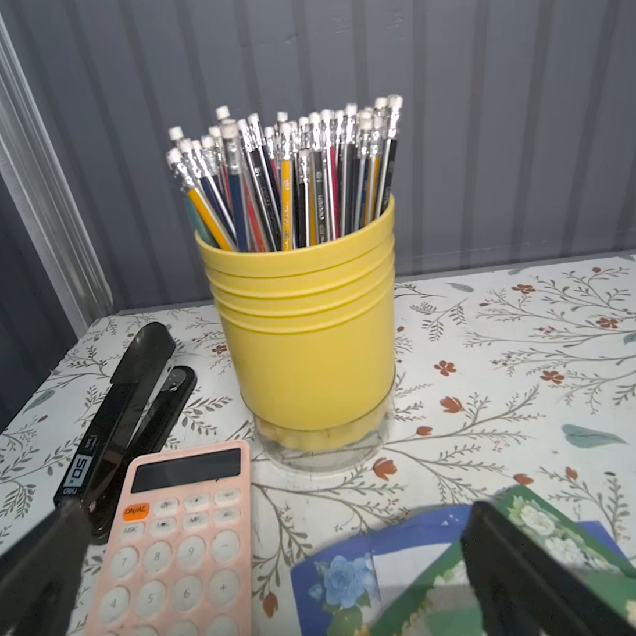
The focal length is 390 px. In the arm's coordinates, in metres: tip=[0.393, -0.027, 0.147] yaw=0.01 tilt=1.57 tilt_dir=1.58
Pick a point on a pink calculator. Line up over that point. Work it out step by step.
Pink calculator: pixel (181, 549)
Where the gripper would land: below the image
Offset right in the image ≈ -0.071 m
Offset up in the image ≈ 0.075 m
Image right, in the arm's axes = (cos(yaw), sin(yaw)) = (cos(0.01), sin(0.01)) = (1.000, 0.010)
Image up, in the arm's axes = (-sin(yaw), cos(yaw)) = (-0.010, 1.000)
Move = offset right × image right + offset up × image up = -0.071 × (1.000, 0.010) + 0.075 × (-0.010, 1.000) = (-0.072, 0.074) m
Goal = tip + move = (0.393, -0.027) + (-0.072, 0.074) = (0.321, 0.047) m
Length of the move = √((-0.072)² + 0.074²) = 0.103 m
Lined up before the move (within 0.02 m)? 0.103 ≥ 0.02, so no
